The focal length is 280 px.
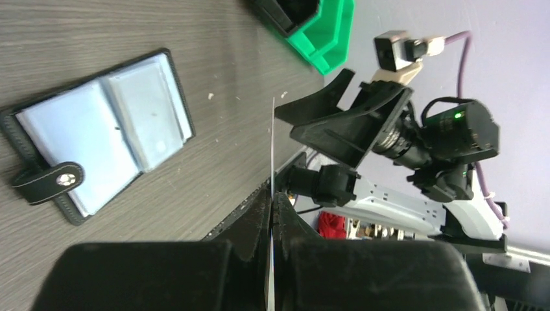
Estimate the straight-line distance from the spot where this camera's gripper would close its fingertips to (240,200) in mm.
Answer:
336

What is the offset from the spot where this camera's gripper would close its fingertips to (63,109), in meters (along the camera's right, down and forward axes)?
(-0.151, -0.053, 0.052)

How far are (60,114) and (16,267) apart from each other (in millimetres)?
115

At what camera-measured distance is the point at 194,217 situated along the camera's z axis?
372 mm

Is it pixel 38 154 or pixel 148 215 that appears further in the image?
pixel 148 215

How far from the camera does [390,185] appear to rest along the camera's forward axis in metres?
0.839

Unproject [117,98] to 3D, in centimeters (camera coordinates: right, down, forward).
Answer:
(-13.4, -5.0, 23.6)

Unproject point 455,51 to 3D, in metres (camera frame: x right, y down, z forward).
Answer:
(0.420, -0.247, 0.645)

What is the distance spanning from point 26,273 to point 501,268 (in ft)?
3.804

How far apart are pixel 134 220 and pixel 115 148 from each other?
3.36 inches

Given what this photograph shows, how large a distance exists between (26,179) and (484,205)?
562 millimetres

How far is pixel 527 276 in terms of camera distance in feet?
2.760

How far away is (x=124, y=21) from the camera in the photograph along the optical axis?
24.3cm

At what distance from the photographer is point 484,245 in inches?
19.70

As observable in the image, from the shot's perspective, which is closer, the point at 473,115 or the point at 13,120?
the point at 13,120

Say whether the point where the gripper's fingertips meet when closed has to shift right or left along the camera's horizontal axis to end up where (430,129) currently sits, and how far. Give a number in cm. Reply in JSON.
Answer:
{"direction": "right", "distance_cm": 18.3}

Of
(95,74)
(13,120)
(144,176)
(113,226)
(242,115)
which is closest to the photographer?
(13,120)

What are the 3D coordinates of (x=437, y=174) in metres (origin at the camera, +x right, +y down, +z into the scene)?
(0.211, 0.022, 0.361)

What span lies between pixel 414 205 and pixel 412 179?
0.208m

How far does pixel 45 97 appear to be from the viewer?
19.8 cm

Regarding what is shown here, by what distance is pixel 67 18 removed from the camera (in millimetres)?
203

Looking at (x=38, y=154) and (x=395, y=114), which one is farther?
(x=395, y=114)

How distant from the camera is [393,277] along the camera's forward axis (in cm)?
3.1

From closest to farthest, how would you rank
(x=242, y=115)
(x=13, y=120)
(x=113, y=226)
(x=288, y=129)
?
(x=13, y=120) < (x=113, y=226) < (x=242, y=115) < (x=288, y=129)

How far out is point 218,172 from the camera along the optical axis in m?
0.404

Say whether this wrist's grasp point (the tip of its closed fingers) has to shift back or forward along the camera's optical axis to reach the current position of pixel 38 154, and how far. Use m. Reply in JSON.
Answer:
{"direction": "forward", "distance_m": 0.046}

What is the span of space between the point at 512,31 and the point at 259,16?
55.2 centimetres
